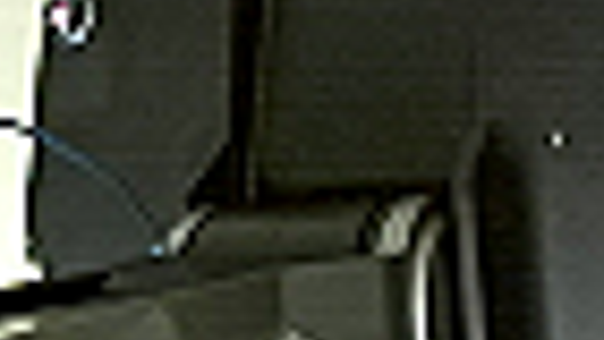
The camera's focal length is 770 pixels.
Could you figure out which of pixel (514, 199) and pixel (123, 38) is farther away?
pixel (123, 38)

what is distance of pixel (191, 259) to the camera
[m] No need to be exact. Number only.
0.42

What's the range from the camera to pixel (259, 80) in m? No need to be exact. Number only.
0.60

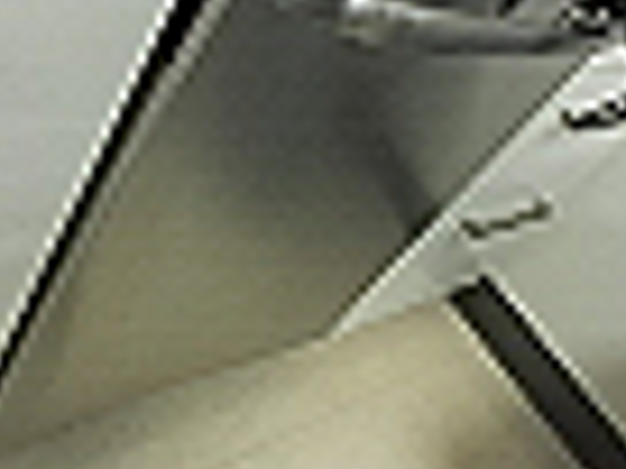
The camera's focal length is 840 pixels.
Could you figure out which of pixel (354, 22) and pixel (575, 317) is farther away?
pixel (575, 317)

what is distance of pixel (299, 335) to the camera
[m] No need to be exact. Number only.
1.28

What's the range from the camera to pixel (142, 22) in m? No need to be exact. Number only.
0.49

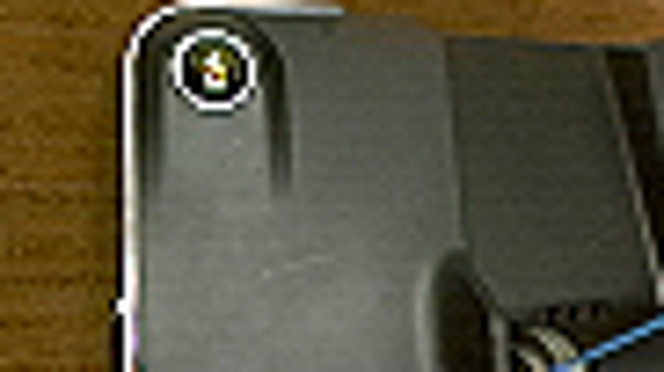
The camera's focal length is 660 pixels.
Could you figure out which of pixel (434, 40) and pixel (259, 361) is farther away?
pixel (434, 40)

what is distance of pixel (324, 200) to the camera
[m] No need to be exact. Number only.
0.46

What's the range from the camera to pixel (127, 76) in m? No need to be exact. Number only.
0.45

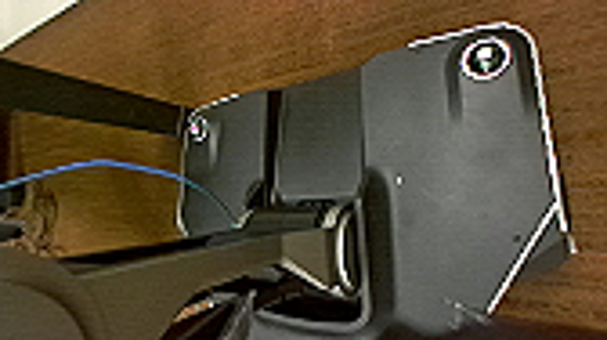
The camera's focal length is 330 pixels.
what is distance of pixel (294, 229) to the camera
[m] No need to be exact. Number only.
0.43

What's the range from the camera to pixel (283, 262) in m? No need to be exact. Number only.
0.35

